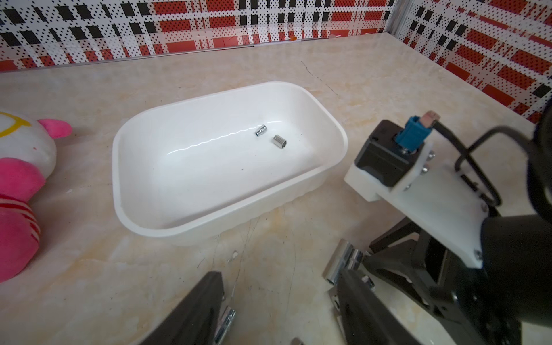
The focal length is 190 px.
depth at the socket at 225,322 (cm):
17.3
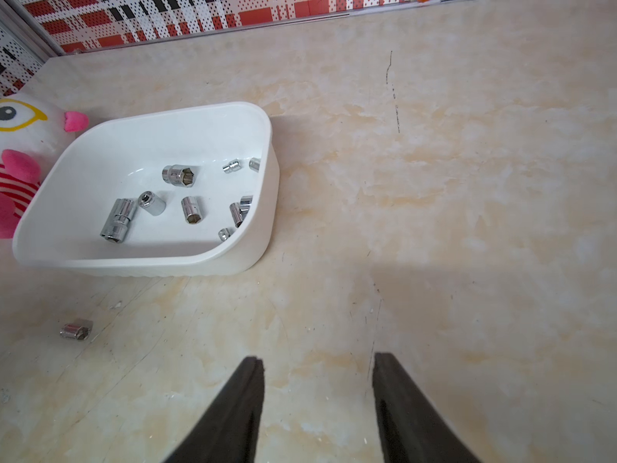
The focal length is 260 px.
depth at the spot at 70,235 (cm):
29.2
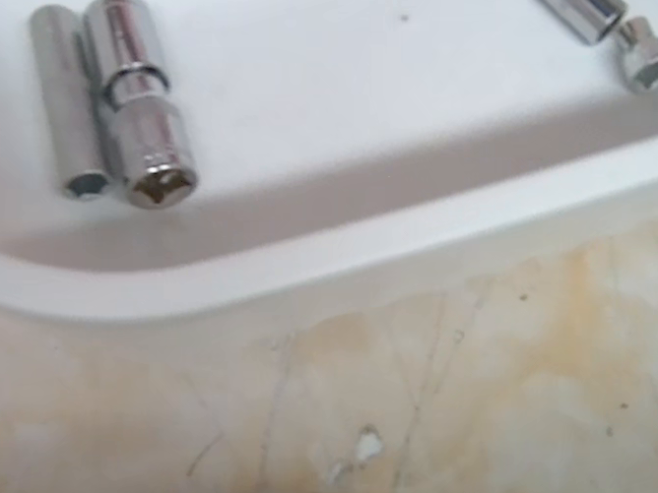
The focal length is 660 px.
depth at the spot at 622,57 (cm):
19.3
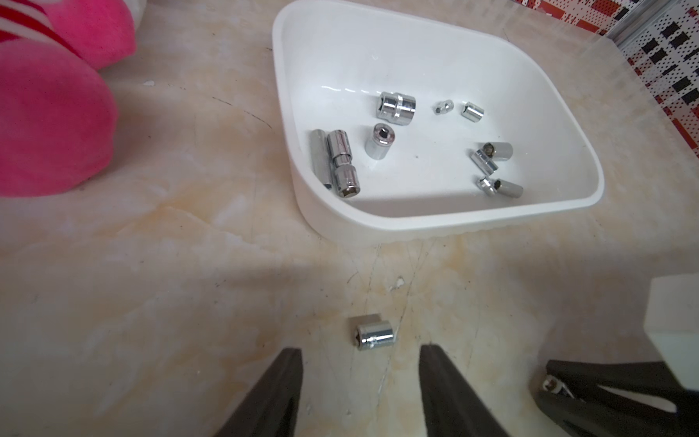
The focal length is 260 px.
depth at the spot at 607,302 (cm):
23.9
